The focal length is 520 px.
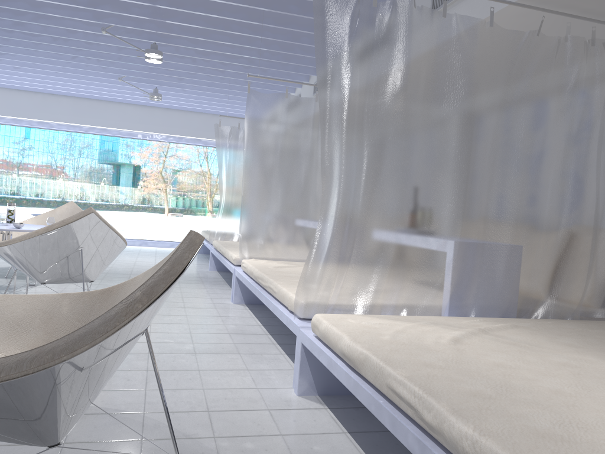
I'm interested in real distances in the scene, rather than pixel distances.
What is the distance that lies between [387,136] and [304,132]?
7.39 ft

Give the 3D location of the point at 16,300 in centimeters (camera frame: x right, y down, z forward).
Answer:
(-98, 25, 180)

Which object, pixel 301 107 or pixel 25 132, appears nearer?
pixel 301 107

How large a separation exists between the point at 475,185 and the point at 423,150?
0.34 m

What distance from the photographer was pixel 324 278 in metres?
2.43

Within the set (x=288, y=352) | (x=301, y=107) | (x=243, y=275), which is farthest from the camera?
(x=301, y=107)

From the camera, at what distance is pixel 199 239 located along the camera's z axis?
4.92ft

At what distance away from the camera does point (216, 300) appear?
15.1 ft

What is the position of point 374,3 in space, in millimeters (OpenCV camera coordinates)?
(339, -1052, 2471)

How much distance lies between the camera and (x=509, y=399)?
1338 mm

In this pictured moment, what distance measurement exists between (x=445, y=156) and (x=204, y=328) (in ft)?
6.40

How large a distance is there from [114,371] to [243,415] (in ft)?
2.80

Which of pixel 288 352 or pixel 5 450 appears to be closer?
pixel 5 450

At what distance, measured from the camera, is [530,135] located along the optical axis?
269cm

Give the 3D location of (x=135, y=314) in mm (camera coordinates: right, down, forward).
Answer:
(-392, 204, 1225)

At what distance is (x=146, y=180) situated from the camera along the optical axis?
10.8 meters

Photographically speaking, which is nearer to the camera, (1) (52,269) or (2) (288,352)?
(2) (288,352)

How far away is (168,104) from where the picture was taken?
30.0 ft

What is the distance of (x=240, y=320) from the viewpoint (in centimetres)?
386

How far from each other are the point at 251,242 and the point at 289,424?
2.62m

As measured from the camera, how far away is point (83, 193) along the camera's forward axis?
10.5 meters

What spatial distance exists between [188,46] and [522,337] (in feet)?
15.0

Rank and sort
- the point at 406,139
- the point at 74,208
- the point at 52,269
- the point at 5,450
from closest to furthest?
1. the point at 5,450
2. the point at 406,139
3. the point at 52,269
4. the point at 74,208
